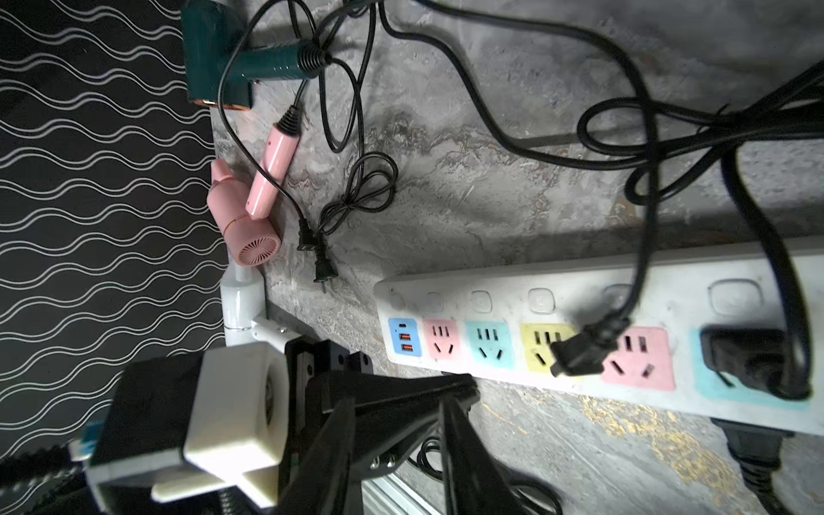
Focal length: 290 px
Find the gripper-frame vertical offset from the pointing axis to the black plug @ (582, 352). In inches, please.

For the arm to point straight at the black plug @ (582, 352), its up/down shift in the gripper's own frame is 1.4 inches down.

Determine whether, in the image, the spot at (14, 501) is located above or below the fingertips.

The spot at (14, 501) appears below the fingertips in the image.

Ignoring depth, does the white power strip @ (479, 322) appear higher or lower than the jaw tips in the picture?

In the picture, the white power strip @ (479, 322) appears higher than the jaw tips.

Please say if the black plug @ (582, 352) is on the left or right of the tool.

Confirmed: right.

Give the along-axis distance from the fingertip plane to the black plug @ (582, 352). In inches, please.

Approx. 2.5 inches.

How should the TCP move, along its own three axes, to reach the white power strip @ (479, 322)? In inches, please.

Shift 2.3 inches right, 2.2 inches down and 4.4 inches forward.

